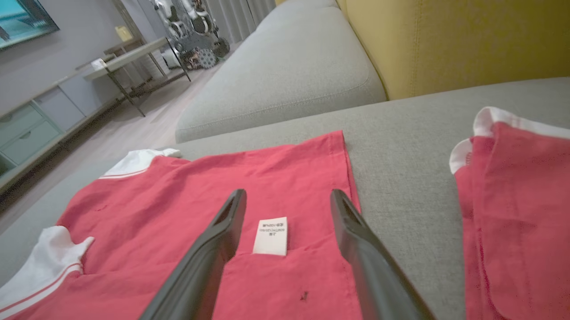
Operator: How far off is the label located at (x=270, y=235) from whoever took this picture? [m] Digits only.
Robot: 0.183
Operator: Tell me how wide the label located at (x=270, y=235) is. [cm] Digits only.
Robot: 2.7
